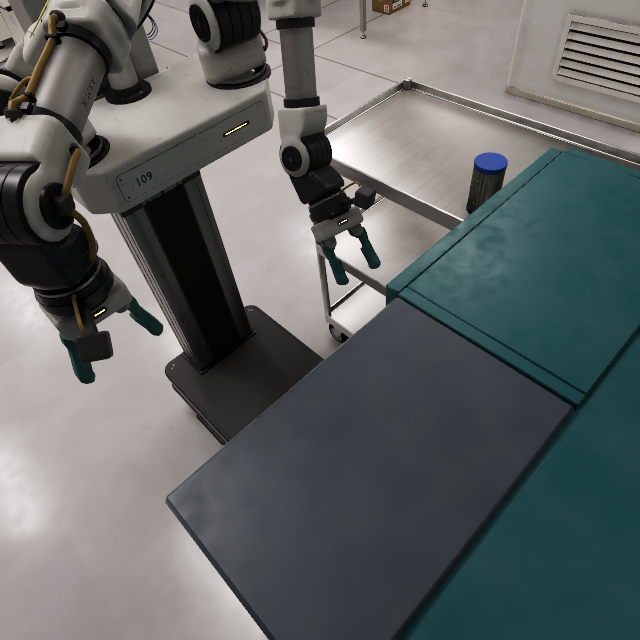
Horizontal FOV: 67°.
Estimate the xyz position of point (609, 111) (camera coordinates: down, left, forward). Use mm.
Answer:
(-1175, -1632, 2700)

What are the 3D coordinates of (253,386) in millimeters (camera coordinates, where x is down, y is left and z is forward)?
(214, 214, 1541)

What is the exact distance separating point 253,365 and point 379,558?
1271mm

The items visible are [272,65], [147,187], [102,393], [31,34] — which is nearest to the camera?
[31,34]

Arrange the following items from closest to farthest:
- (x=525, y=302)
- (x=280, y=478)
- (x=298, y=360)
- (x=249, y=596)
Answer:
1. (x=249, y=596)
2. (x=280, y=478)
3. (x=525, y=302)
4. (x=298, y=360)

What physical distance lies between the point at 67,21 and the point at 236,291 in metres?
1.094

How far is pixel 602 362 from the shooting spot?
17.16 inches

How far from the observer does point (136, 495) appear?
63.07 inches

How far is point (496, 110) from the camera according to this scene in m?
1.290

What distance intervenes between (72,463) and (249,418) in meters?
0.731

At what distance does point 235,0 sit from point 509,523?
83.2 cm

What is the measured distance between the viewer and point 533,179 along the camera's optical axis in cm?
61.5

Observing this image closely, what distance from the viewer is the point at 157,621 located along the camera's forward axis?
1.360m

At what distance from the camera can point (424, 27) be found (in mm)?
3863

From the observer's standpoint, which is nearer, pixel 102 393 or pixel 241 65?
pixel 241 65

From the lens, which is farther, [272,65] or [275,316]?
[272,65]

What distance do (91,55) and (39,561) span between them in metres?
1.601

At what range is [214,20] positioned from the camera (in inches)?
31.93

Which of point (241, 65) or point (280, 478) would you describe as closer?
point (280, 478)

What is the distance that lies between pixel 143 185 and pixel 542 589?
2.560 ft

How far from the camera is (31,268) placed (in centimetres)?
40.0

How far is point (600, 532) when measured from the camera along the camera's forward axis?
347mm

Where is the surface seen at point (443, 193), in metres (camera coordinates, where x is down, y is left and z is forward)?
(-0.294, -0.287, 1.112)
